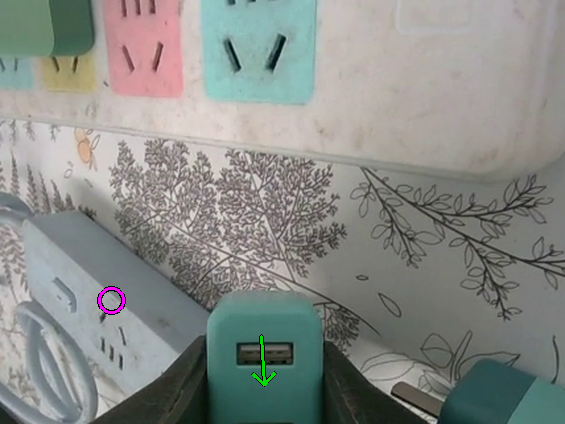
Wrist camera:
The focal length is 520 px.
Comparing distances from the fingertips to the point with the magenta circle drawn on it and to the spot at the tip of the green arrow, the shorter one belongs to the spot at the tip of the green arrow.
